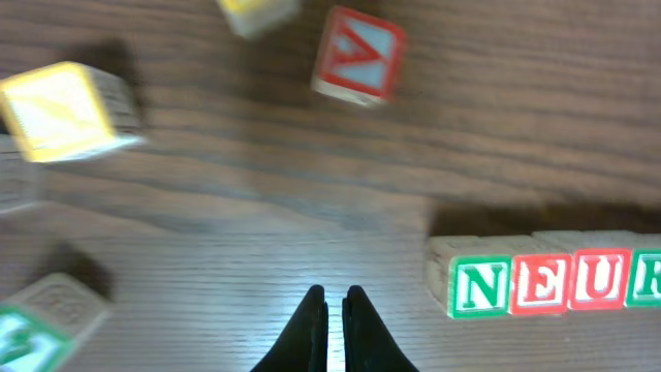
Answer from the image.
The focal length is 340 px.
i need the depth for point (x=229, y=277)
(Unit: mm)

~169 mm

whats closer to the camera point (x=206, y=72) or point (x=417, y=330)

point (x=206, y=72)

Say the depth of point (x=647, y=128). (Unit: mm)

~184 mm

